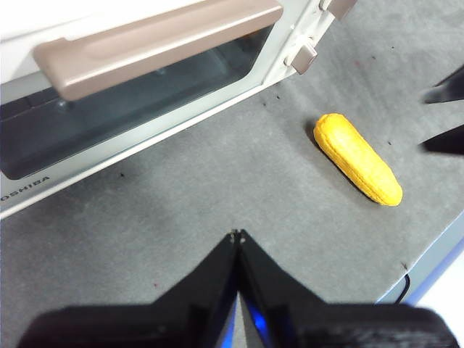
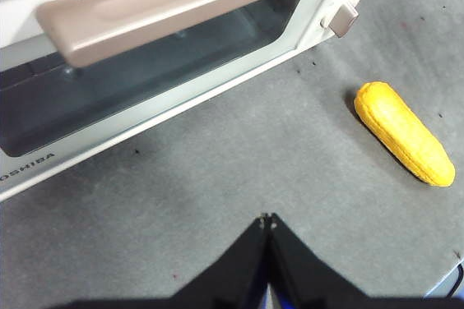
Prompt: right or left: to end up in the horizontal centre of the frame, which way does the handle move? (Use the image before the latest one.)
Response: Right

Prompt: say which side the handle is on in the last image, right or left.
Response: Left

